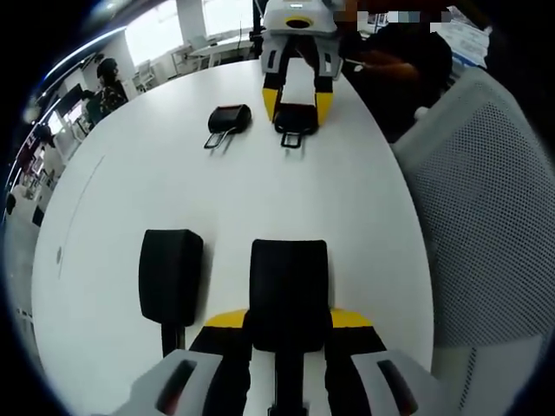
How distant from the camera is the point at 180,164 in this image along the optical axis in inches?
7.56

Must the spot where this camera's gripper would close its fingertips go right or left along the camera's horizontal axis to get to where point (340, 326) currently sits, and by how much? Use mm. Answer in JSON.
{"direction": "right", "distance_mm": 24}

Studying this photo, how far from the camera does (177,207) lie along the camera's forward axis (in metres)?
0.16

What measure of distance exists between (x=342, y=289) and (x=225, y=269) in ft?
0.30

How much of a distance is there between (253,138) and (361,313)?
215mm

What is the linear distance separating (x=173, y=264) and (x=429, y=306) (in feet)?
0.70

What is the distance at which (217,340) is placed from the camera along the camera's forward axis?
67 millimetres

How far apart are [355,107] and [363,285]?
0.891 ft

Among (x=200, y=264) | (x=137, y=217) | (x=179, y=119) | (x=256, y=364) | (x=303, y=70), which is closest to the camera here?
(x=256, y=364)

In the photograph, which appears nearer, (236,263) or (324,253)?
(324,253)

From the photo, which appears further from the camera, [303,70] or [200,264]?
[303,70]

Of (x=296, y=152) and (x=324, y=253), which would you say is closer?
(x=324, y=253)

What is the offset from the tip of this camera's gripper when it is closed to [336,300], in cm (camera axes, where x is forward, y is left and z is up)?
(0.9, -3.3, 0.0)

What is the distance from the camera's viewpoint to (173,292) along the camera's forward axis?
0.340 ft

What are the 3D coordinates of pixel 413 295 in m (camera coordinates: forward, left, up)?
(0.121, -0.108, -0.063)

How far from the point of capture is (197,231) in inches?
5.97

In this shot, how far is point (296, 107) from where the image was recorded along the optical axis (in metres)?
0.20

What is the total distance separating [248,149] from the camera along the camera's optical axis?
0.20 meters

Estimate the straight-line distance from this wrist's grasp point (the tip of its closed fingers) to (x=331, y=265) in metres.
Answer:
0.04

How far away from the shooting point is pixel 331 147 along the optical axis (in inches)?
7.69

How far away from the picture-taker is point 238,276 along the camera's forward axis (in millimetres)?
134

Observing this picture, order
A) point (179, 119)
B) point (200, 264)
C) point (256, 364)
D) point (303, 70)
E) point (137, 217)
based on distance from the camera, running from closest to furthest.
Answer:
1. point (256, 364)
2. point (200, 264)
3. point (137, 217)
4. point (179, 119)
5. point (303, 70)

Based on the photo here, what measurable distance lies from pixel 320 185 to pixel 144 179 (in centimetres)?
22.2

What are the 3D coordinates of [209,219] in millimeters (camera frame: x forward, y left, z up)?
(157, 70, 2)

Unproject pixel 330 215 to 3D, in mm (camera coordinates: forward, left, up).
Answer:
(156, -38, 6)

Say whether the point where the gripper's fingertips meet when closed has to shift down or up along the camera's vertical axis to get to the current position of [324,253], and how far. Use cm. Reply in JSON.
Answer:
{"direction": "up", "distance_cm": 3.9}

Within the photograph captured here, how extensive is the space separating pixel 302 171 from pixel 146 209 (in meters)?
0.18
